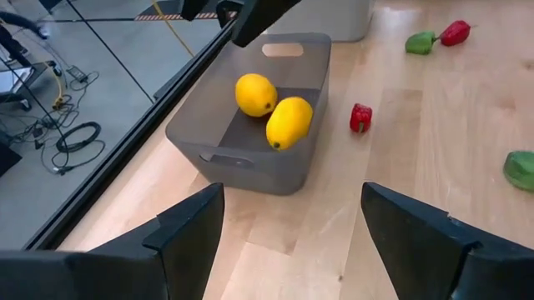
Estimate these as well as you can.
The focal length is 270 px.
1. Given the fingertips' 11 cm straight-line range, does the pale grey bin located at [218, 136] lie in range?
[A] Yes
[B] No
[B] No
2. Does the red pepper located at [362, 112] appear to the right of the jaws?
[A] No
[B] Yes
[B] Yes
3. To place the yellow lemon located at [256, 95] at the red pepper, which direction across the image would it travel, left or right?
[A] right
[B] left
[A] right
4. i'm wondering: would 40 cm forward take the fingertips past the red pepper?
[A] No
[B] Yes
[B] Yes
